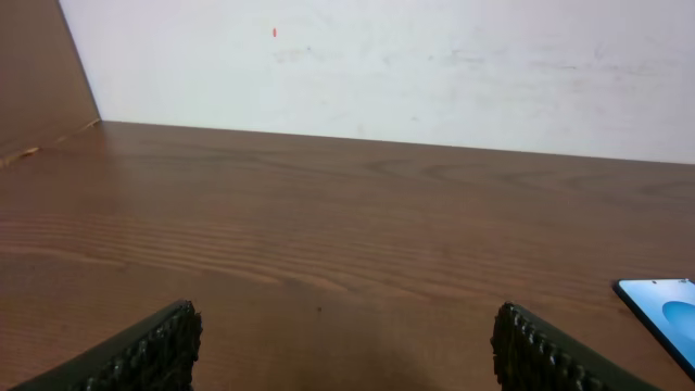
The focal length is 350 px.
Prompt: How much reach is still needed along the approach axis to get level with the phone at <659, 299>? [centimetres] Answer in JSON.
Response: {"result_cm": 16.7}

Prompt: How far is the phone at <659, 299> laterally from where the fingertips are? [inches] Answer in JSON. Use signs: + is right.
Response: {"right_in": 10.8}

